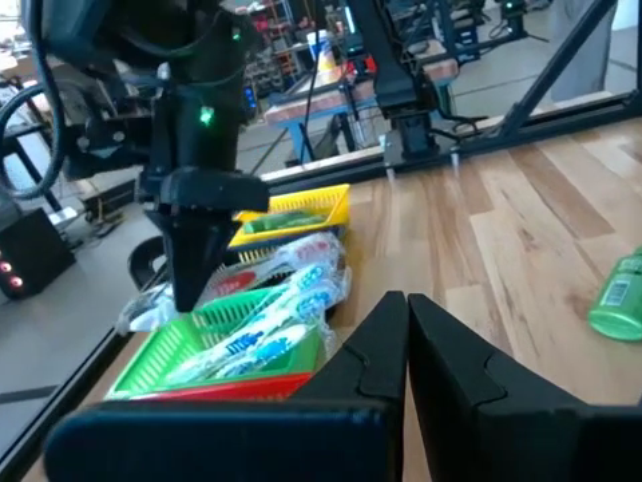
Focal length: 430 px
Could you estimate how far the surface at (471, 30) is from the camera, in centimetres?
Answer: 190.8
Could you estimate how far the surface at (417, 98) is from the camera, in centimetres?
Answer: 64.2
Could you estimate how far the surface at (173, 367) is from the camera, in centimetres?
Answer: 40.1
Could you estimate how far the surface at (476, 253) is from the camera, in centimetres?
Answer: 44.7
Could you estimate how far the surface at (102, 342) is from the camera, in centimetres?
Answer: 50.4
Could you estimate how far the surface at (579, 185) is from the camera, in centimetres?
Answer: 50.1
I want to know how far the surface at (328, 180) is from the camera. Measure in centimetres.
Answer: 76.4
